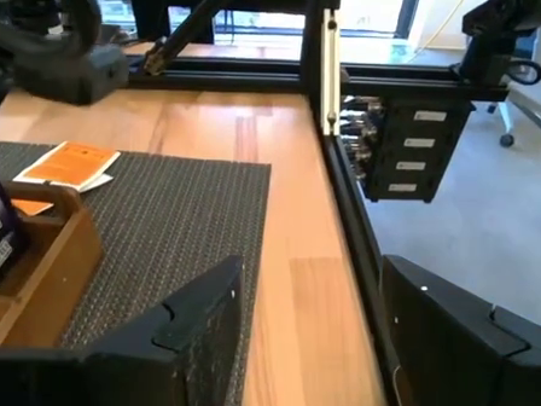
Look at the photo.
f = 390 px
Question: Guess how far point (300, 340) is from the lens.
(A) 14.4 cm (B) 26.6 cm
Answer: (B) 26.6 cm

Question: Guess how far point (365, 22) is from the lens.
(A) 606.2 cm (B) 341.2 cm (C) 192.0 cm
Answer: (B) 341.2 cm

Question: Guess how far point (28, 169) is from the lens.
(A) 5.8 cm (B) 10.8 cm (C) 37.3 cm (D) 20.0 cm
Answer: (C) 37.3 cm

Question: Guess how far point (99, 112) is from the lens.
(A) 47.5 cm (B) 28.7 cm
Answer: (A) 47.5 cm

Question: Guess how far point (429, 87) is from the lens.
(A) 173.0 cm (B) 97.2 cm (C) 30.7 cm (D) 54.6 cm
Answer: (D) 54.6 cm

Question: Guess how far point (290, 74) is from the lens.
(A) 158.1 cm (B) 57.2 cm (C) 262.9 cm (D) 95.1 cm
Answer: (B) 57.2 cm

